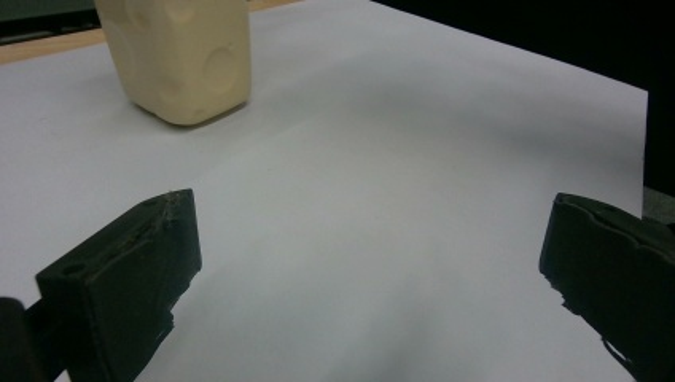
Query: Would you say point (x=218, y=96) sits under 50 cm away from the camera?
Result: yes
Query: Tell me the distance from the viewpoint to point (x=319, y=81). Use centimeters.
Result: 35.3 cm.
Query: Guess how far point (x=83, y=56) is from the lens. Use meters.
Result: About 0.334 m from the camera.
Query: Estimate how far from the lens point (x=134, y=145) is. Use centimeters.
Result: About 24.6 cm.
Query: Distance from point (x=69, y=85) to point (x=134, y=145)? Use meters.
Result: About 0.113 m apart.
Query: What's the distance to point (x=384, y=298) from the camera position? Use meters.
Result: 0.180 m.
